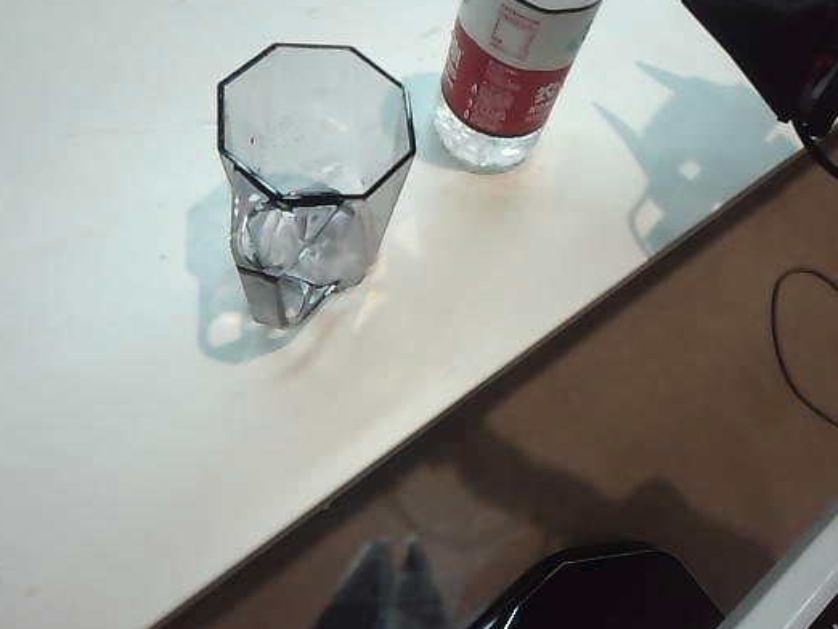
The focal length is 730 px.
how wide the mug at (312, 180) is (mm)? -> 70 millimetres
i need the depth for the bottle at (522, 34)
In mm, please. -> 331 millimetres
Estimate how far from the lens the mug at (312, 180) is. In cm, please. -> 39.9 centimetres
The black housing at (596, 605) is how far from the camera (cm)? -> 81.1 centimetres
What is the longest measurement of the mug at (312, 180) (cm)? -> 11.5 centimetres
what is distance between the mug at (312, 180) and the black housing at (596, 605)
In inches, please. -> 24.7 inches
